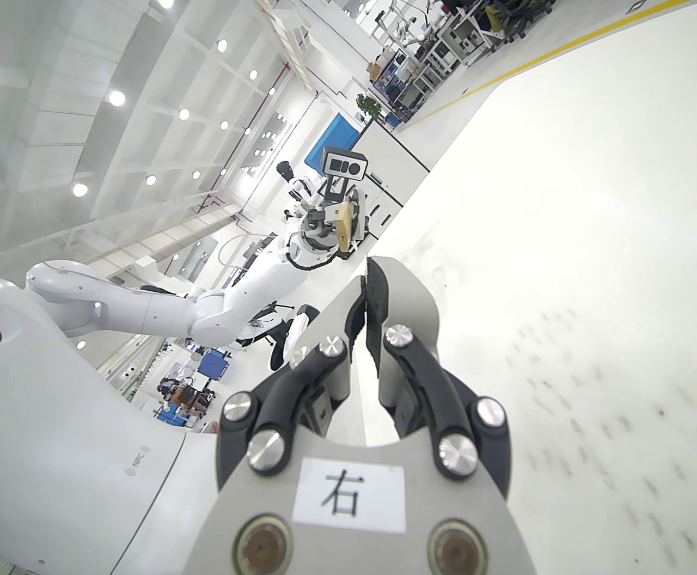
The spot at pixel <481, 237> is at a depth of thirty-two centimetres.
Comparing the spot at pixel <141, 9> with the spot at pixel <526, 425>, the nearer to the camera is the spot at pixel <526, 425>.
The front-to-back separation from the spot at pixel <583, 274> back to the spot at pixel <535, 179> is eleven centimetres.
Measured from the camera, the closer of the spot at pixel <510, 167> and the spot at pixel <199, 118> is the spot at pixel <510, 167>.
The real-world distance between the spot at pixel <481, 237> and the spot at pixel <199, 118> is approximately five hundred eighty-one centimetres.
